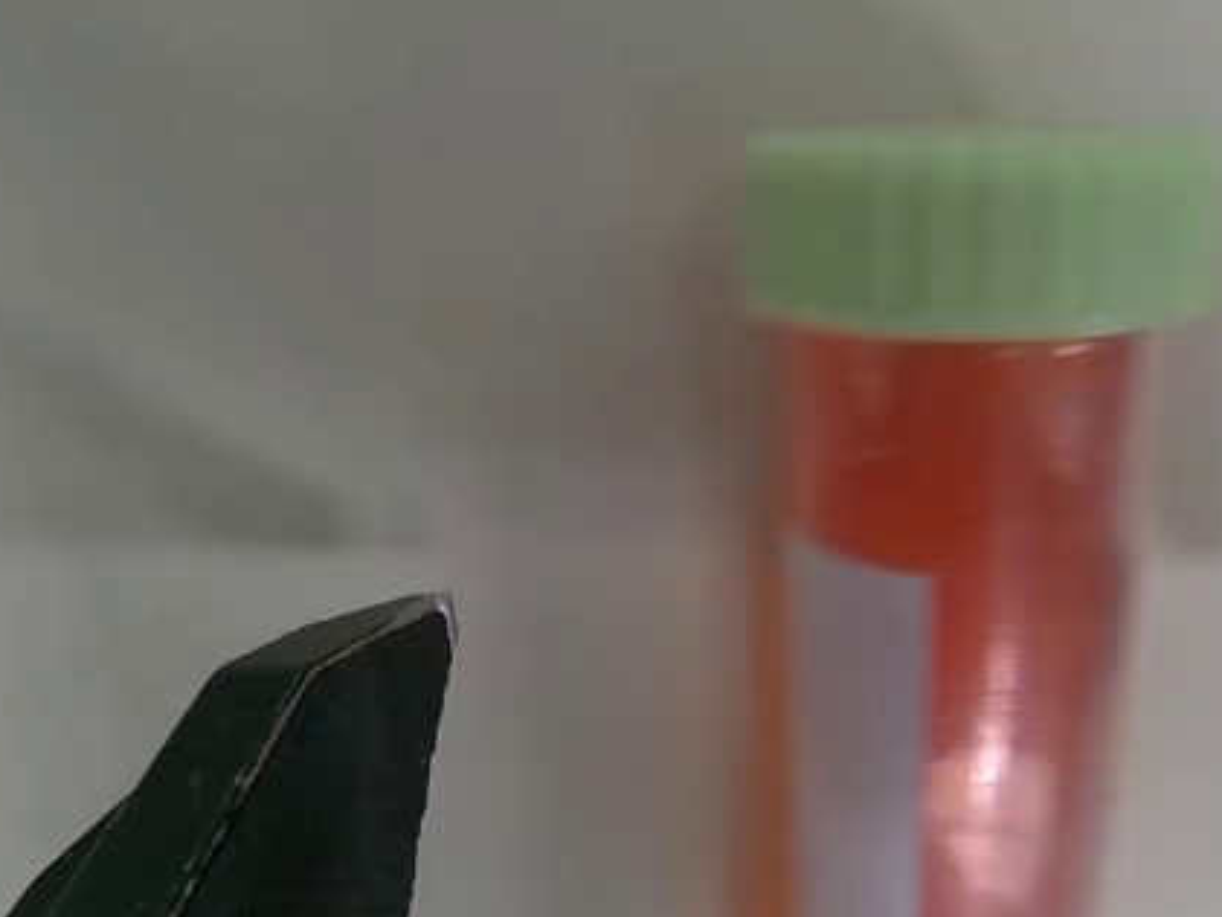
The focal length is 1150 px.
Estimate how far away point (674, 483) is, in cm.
11.2
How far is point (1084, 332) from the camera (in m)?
0.089
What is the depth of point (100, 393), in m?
0.114
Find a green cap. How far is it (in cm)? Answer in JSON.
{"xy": [1026, 239], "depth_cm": 8.4}
